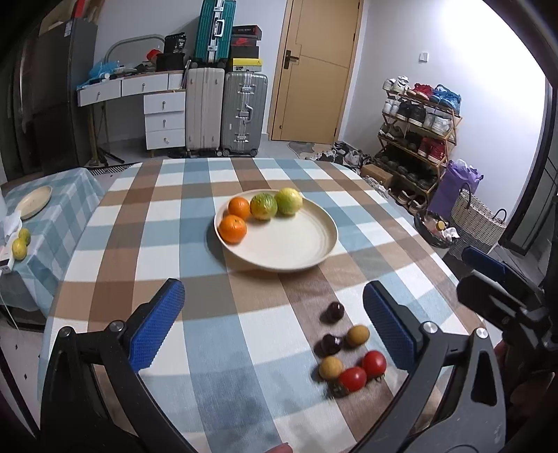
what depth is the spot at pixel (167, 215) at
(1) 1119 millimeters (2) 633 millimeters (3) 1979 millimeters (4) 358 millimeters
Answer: (4)
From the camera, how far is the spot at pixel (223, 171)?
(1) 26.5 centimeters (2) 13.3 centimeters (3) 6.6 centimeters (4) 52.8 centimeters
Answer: (4)
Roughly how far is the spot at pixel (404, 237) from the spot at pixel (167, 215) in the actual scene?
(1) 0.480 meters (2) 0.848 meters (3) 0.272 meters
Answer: (1)
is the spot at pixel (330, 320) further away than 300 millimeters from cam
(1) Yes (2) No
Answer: (2)
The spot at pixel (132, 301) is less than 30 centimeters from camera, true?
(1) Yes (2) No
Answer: (1)
